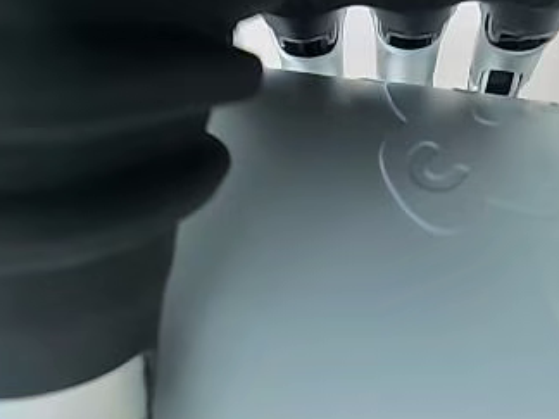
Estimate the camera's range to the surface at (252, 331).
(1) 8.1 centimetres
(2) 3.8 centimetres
1
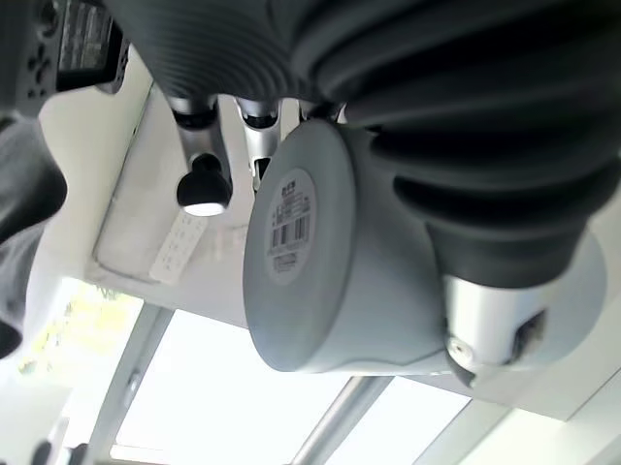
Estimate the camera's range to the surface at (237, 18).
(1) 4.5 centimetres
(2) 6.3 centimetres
2
